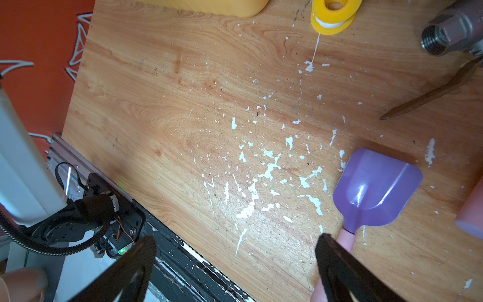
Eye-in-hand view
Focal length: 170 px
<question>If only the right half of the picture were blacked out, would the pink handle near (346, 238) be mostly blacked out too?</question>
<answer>yes</answer>
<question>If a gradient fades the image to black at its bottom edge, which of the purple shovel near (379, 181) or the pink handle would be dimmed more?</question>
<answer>the pink handle</answer>
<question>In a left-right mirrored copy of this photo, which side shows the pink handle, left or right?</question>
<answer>left</answer>
